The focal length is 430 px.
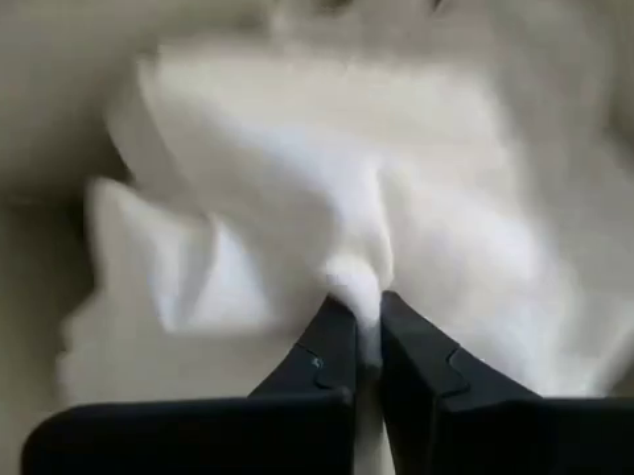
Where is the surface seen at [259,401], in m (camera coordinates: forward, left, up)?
(0.036, 0.005, -0.014)

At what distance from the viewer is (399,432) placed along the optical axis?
0.077 metres

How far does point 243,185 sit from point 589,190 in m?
0.149

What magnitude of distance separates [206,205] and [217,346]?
1.64 inches

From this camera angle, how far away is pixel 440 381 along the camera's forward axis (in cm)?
6.2

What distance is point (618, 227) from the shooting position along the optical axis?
0.175 meters

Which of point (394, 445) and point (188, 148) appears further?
point (188, 148)

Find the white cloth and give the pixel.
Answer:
(433, 226)

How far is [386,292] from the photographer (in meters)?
0.105

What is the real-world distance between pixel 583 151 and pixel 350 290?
0.144m

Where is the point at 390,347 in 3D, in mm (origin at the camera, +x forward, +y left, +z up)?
(82, -14, -21)

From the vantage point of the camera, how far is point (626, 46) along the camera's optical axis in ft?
0.532

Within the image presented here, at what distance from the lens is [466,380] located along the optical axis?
0.063m

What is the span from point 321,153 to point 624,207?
14.2 cm

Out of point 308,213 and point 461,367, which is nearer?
point 461,367

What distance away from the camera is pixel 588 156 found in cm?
17.9

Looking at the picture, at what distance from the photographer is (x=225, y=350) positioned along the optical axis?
0.119 m
